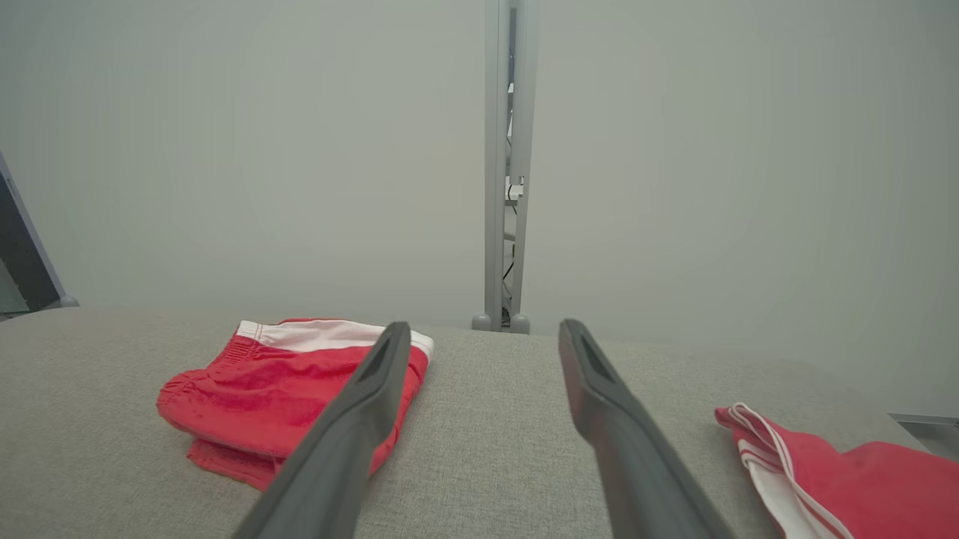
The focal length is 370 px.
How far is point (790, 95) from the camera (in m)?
0.51
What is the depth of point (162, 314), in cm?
47.1
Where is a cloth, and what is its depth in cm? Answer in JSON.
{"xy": [248, 403], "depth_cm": 24.4}
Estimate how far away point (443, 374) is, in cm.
33.2
